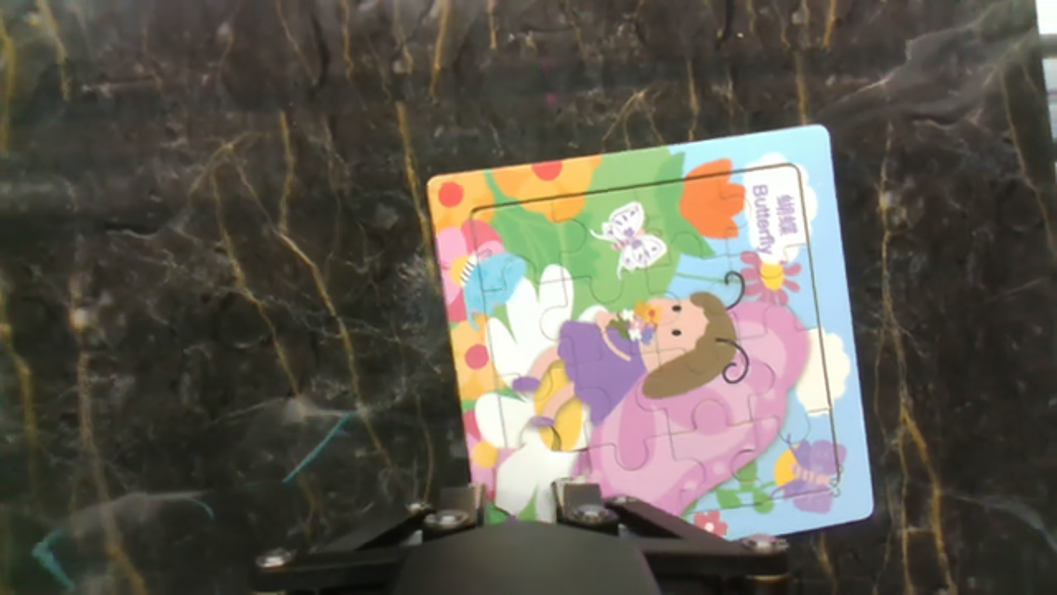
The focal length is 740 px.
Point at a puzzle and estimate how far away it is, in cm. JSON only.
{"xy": [644, 263], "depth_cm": 27.1}
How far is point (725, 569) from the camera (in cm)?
12.4
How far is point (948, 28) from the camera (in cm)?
28.1
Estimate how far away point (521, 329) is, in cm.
26.8
